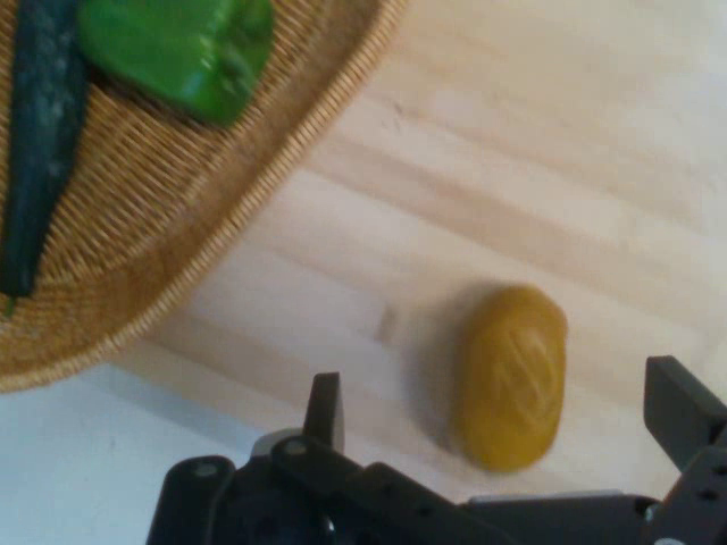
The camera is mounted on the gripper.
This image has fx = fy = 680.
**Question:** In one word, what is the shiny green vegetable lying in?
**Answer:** Basket

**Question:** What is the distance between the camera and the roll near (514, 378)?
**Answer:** The depth is 30.1cm.

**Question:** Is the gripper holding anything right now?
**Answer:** No, nothing is held in the gripper.

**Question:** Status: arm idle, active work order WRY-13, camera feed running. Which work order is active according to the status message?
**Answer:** The active work order is WRY-13.

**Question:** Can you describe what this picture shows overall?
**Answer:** A rounded, yellowish-brown item that looks like a potato or a bread roll sits on a pale wooden surface. At the upper left, a woven basket holds a green pepper and a long dark green vegetable. Black gripper parts show along the bottom and right edges.

